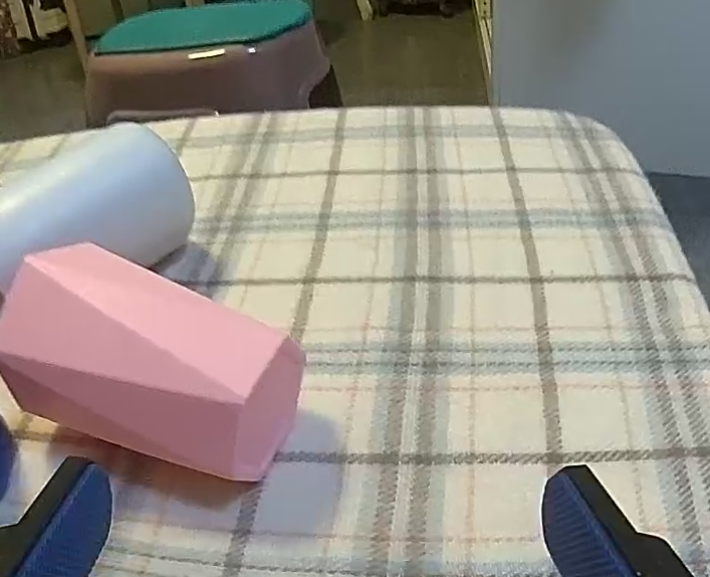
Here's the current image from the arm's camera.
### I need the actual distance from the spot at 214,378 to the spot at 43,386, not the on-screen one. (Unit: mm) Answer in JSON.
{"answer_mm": 62}

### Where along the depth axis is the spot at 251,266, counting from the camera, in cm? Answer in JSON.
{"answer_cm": 28.7}

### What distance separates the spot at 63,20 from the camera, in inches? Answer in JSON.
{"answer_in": 94.0}

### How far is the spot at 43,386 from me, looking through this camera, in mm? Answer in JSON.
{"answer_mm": 181}

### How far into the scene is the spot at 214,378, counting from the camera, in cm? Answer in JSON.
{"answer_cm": 17.1}

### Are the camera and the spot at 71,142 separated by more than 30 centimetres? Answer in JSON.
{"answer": true}

